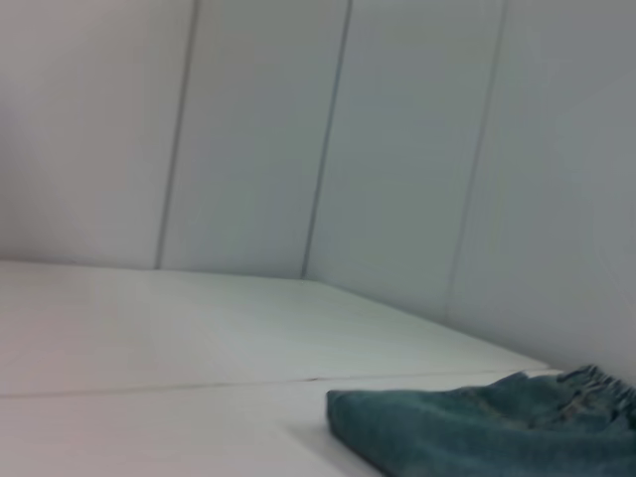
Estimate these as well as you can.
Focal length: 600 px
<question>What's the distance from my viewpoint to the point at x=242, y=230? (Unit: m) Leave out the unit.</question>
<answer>1.217</answer>
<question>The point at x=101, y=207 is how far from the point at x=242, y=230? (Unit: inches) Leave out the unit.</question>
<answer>11.5</answer>
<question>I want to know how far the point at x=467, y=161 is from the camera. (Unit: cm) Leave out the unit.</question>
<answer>108.3</answer>
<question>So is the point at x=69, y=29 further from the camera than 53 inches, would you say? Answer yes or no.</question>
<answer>No.</answer>
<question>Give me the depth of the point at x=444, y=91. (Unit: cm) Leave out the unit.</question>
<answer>112.6</answer>
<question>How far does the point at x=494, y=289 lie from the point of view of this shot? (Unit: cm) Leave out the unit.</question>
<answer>103.0</answer>
